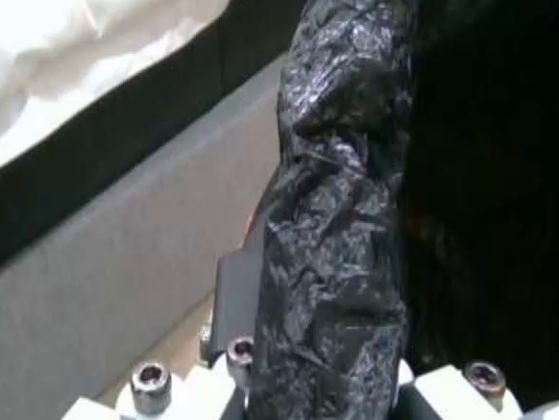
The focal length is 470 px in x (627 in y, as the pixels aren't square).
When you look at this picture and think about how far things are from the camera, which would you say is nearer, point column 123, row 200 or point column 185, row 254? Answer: Point column 123, row 200
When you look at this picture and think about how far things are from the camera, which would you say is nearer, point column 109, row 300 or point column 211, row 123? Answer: Point column 109, row 300
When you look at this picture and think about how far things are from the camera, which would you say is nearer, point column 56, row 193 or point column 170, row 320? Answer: Point column 56, row 193
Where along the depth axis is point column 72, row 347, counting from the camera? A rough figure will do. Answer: Around 19 inches
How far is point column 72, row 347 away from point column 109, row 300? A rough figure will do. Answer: Around 2 inches
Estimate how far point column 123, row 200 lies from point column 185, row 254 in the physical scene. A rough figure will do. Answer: Around 5 inches
